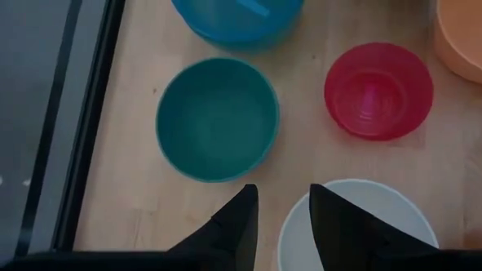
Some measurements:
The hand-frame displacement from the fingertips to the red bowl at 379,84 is 5.5 inches right, 0.7 inches up and 10.0 inches forward.
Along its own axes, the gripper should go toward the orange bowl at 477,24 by 10.4 inches right and 3.6 inches up.
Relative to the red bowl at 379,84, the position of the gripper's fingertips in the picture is lower.
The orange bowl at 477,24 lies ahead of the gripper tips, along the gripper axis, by 10.7 inches.
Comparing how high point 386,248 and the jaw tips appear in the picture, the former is lower.
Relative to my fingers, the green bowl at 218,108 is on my left.
